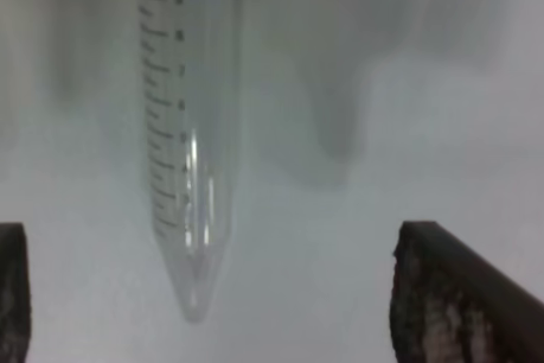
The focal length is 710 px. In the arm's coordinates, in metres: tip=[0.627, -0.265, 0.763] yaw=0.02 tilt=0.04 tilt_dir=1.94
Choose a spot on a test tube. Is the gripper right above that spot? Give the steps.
Test tube: at (187, 76)
Where the gripper would land: (205, 168)
Gap right in the picture ≈ -0.004 m
Gap up in the picture ≈ 0.021 m
Picture right, in the arm's axes = (cos(yaw), sin(yaw)) = (cos(0.02), sin(0.02)) = (1.000, 0.020)
Picture up, in the arm's axes = (-sin(yaw), cos(yaw)) = (-0.020, 1.000)
Move = gap right * picture right + gap up * picture up = -0.004 * (1.000, 0.020) + 0.021 * (-0.020, 1.000) = (-0.004, 0.021) m
Target = tip + move = (0.627, -0.265) + (-0.004, 0.021) = (0.623, -0.244) m
Length of the move = sqrt((-0.004)^2 + 0.021^2) = 0.021 m
Lined up (within 0.02 m)? 0.021 >= 0.02, so no
